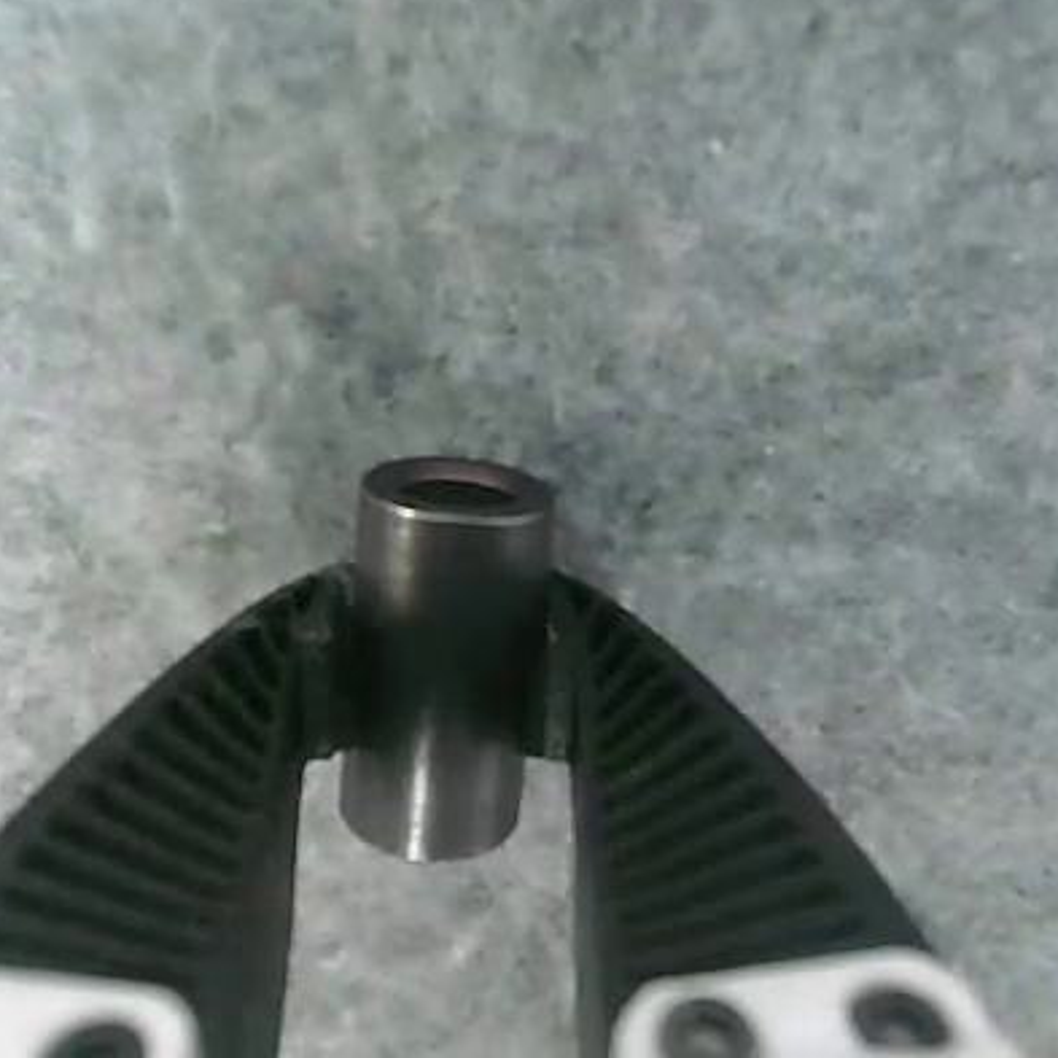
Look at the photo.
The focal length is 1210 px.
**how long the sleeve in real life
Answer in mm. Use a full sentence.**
End to end, the sleeve spans about 38 millimeters.

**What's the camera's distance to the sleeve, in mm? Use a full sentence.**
The range from the camera to the sleeve is 112 millimeters.

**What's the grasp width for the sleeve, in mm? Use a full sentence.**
A gripper closing on the sleeve needs an opening of about 19 millimeters.

